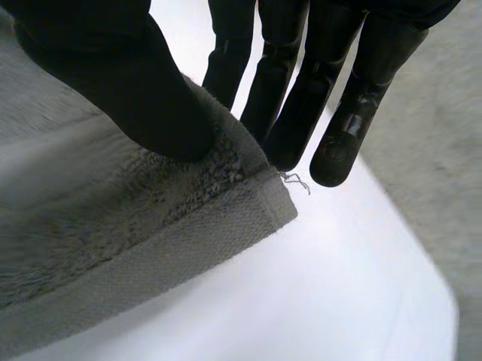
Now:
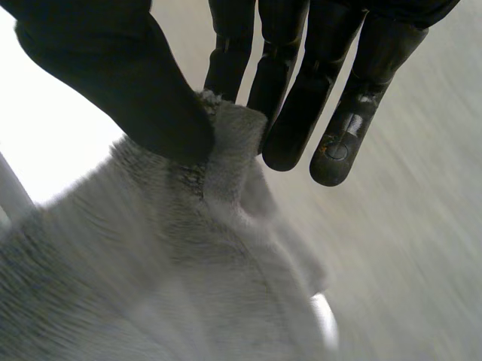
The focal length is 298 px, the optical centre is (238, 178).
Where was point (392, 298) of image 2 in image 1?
out of view
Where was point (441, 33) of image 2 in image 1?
out of view
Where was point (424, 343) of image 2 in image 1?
out of view
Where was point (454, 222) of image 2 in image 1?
out of view
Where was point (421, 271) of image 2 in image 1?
out of view
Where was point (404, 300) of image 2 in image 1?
out of view
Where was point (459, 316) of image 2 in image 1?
out of view
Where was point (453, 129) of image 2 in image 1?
out of view
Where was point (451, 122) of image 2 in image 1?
out of view
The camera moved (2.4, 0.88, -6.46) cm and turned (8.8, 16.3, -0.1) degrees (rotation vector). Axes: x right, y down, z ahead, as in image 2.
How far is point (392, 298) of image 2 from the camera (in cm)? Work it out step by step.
In image 1: out of view, so can't triangulate
Depth ≈ 64.0 cm
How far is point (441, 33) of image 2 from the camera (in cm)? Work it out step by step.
In image 1: out of view, so can't triangulate
Depth ≈ 53.1 cm
